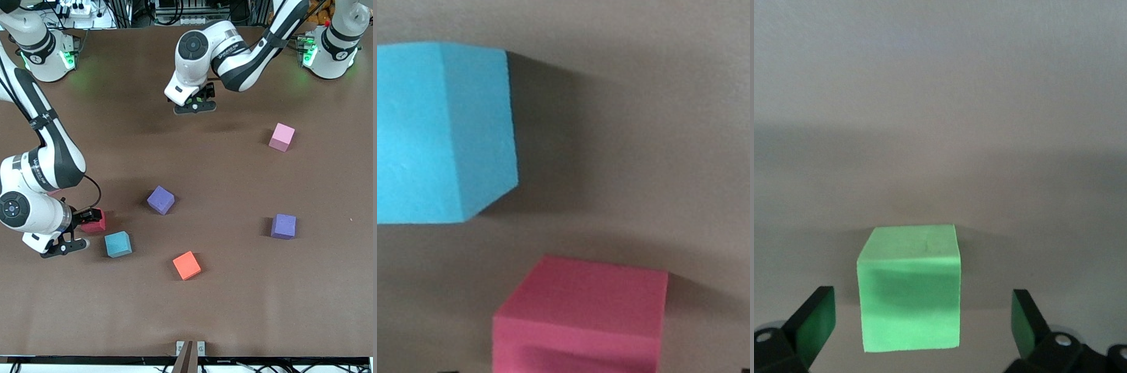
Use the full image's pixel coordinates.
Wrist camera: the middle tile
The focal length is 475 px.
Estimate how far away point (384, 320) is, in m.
0.239
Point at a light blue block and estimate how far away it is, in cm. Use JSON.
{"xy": [393, 135], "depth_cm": 15.4}
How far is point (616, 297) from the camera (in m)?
0.189
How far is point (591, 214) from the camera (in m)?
0.214
